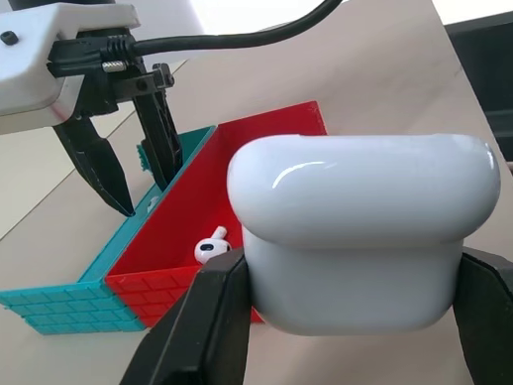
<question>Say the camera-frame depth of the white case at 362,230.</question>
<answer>It's about 7.3 cm away.</answer>
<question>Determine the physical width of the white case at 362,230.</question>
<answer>Somewhere near 4.6 cm.</answer>
